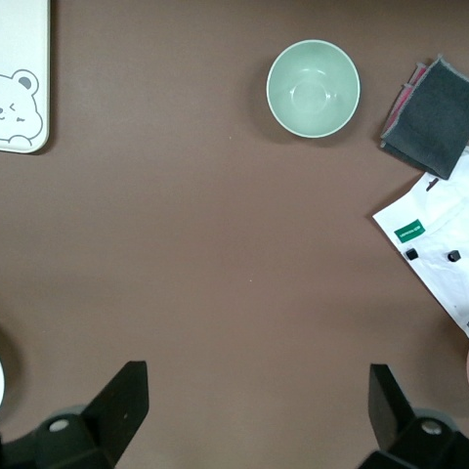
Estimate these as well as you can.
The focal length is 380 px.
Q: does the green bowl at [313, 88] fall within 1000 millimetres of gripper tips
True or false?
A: true
